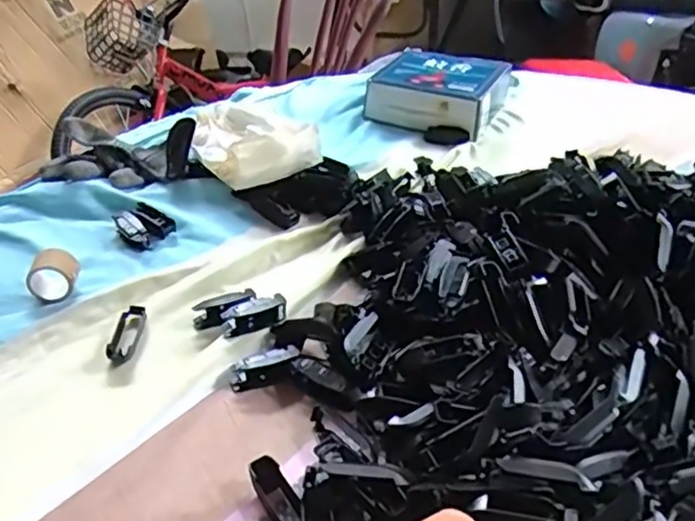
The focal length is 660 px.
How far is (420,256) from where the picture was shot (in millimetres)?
496

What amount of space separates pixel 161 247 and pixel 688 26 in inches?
95.53

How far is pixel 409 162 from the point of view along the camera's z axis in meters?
0.726

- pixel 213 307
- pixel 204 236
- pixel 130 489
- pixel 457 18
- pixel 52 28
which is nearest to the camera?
pixel 130 489

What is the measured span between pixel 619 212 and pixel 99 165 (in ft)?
1.570

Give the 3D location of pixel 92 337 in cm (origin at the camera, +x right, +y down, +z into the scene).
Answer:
(-18.3, 5.5, 46.4)

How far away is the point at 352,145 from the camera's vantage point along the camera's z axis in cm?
77.1

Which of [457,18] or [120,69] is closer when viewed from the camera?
[120,69]

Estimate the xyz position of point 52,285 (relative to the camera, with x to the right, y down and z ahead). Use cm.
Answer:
(-22.9, 2.0, 50.1)

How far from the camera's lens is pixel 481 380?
16.12 inches

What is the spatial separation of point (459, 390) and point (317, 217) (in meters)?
0.267

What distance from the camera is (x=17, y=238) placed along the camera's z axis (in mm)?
565

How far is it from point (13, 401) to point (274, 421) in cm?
16.8

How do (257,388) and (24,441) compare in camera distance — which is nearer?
(24,441)

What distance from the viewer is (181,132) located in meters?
0.641

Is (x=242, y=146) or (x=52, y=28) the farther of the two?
(x=52, y=28)

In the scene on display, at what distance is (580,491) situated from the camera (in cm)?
32.8

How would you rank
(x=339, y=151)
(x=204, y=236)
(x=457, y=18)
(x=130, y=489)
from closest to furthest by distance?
(x=130, y=489) → (x=204, y=236) → (x=339, y=151) → (x=457, y=18)

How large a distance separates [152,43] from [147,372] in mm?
2116

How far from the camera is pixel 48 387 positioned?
1.396ft

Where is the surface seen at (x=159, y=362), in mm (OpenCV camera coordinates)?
(-130, 71, 452)

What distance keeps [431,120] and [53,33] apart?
1917mm

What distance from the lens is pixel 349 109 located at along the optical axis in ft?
2.754
